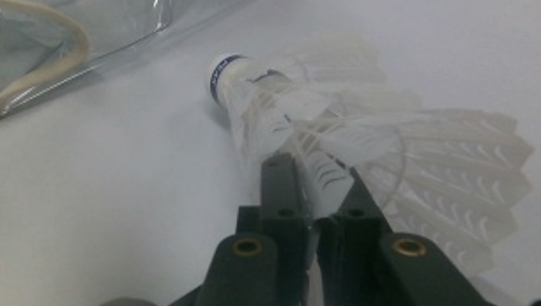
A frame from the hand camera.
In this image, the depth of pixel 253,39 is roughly 227 mm.
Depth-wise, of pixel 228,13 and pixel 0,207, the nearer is pixel 0,207.
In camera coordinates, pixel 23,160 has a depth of 185 mm.
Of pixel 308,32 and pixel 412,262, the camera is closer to pixel 412,262.
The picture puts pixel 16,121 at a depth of 206 mm.
